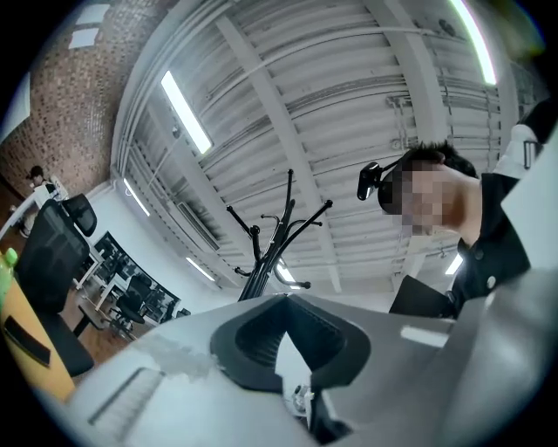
From this vantage point, how far off is the surface at (275,140)?
Options: 2.77 metres | 1.51 metres
Answer:
1.51 metres
Compute the norm of the vector from the surface at (375,251) to the surface at (166,192).
Options: 1.06 metres | 2.86 metres | 4.70 metres | 1.74 metres
Answer:
4.70 metres
Which is farther out, the surface at (375,251) or the surface at (197,172)?
Options: the surface at (197,172) | the surface at (375,251)
Answer:
the surface at (375,251)
Report the point-to-point distance between the surface at (358,261) and the surface at (406,246).
Options: 0.42 metres | 1.02 metres | 1.59 metres | 0.65 metres
Answer:
1.02 metres
Please identify which of the surface at (358,261) and the surface at (262,189) is nearest the camera.
Options: the surface at (262,189) | the surface at (358,261)
Answer:
the surface at (262,189)
